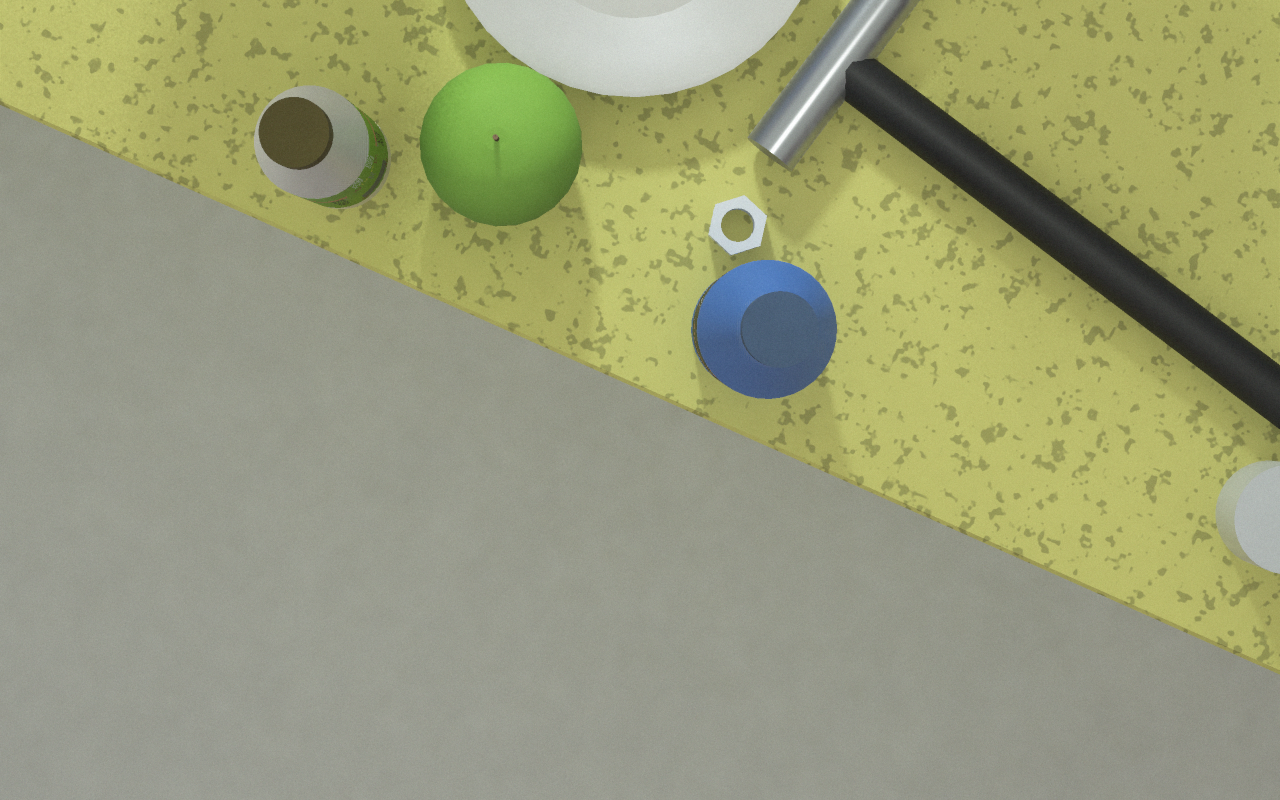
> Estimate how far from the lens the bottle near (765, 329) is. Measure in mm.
900 mm
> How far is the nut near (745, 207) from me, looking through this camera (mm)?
1116 mm
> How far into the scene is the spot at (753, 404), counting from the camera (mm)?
1132 mm
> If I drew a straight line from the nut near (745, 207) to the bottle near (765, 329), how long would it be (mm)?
225 mm
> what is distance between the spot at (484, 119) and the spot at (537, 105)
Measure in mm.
26 mm
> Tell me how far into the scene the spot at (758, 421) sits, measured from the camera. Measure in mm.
1133 mm
